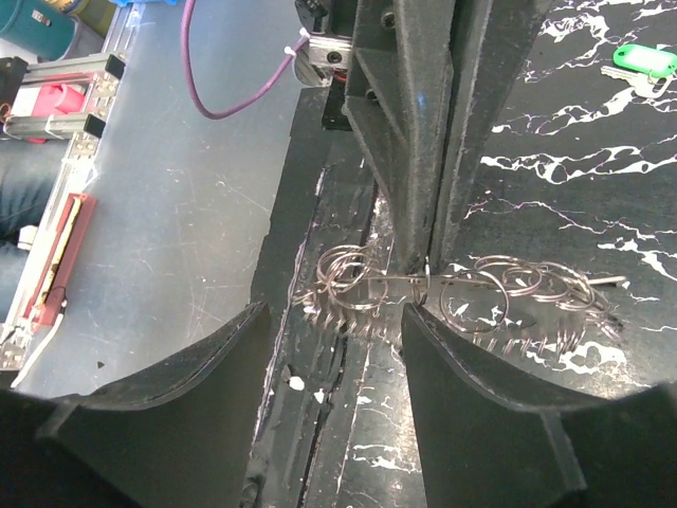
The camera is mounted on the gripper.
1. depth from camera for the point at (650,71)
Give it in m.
0.345
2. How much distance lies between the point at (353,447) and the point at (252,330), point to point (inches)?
12.0
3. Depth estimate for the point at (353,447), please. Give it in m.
0.380
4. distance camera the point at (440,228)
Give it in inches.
4.8
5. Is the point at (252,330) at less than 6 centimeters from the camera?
No
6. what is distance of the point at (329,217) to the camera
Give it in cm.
45.2
